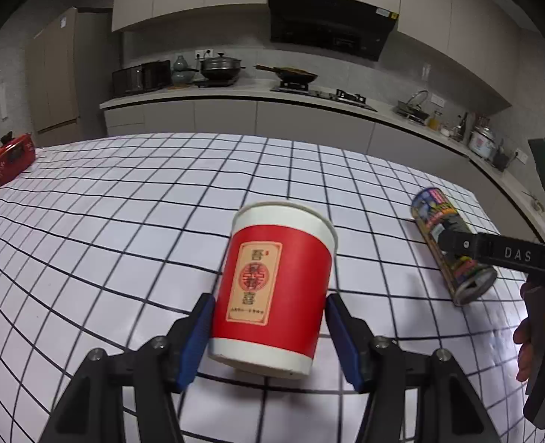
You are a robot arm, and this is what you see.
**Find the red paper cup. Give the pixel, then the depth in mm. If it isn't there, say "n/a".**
<275, 291>, 93 mm

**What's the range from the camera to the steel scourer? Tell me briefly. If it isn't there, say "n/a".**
n/a

